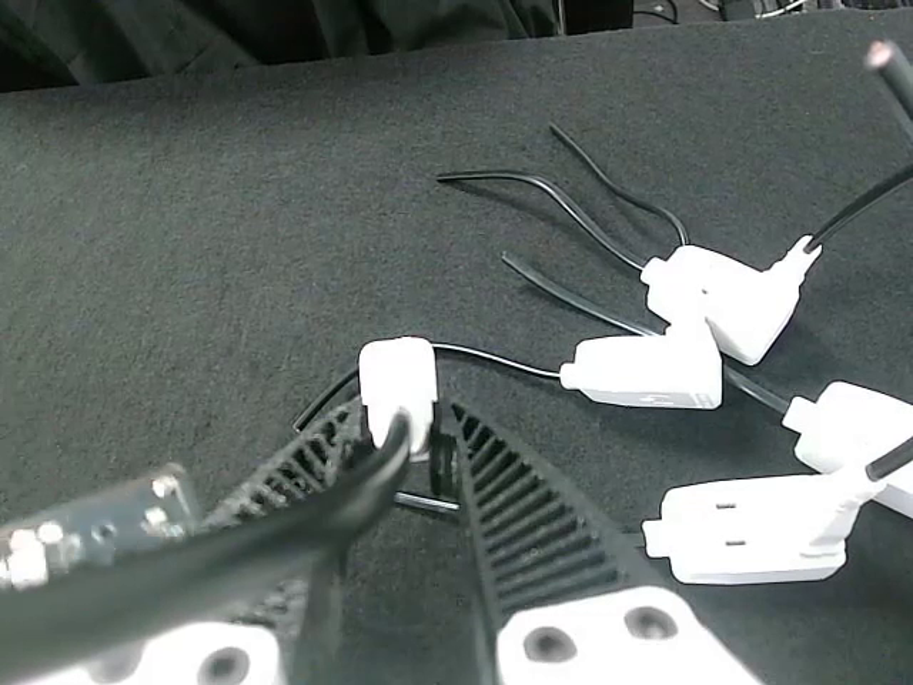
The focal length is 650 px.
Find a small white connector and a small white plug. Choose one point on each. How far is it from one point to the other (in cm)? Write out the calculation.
Small white connector: pixel (749, 303), depth ≈ 23.2 cm
Small white plug: pixel (674, 370), depth ≈ 23.6 cm
Offset across the image ≈ 3.5 cm
Depth offset = 23.6 - 23.2 = 0.4 cm
Total distance = √(offset across the image² + depth offset²) = √(3.5² + 0.4²) = 3.5 cm
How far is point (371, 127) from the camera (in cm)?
37.2
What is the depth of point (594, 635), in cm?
7.7
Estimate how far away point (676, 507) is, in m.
0.219
